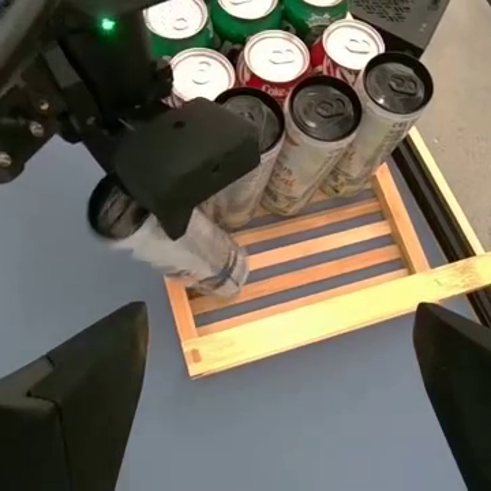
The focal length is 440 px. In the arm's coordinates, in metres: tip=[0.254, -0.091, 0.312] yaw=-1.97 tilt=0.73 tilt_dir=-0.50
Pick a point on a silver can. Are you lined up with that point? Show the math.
Silver can: pixel (203, 259)
Spot straight below the gripper: (223, 391)
Error right in the image ≈ -0.022 m
Error up in the image ≈ 0.092 m
Image right, in the arm's axes = (cos(yaw), sin(yaw)) = (cos(-1.97), sin(-1.97)) = (-0.389, -0.921)
Image up, in the arm's axes = (-sin(yaw), cos(yaw)) = (0.921, -0.389)
Move = error right × image right + error up × image up = -0.022 × (-0.389, -0.921) + 0.092 × (0.921, -0.389) = (0.093, -0.016) m
New position = tip + move = (0.254, -0.091) + (0.093, -0.016) = (0.347, -0.107) m
Distance to move = √(0.093² + (-0.016)²) = 0.094 m
Lined up (within 0.02 m)? 0.094 ≥ 0.02, so no
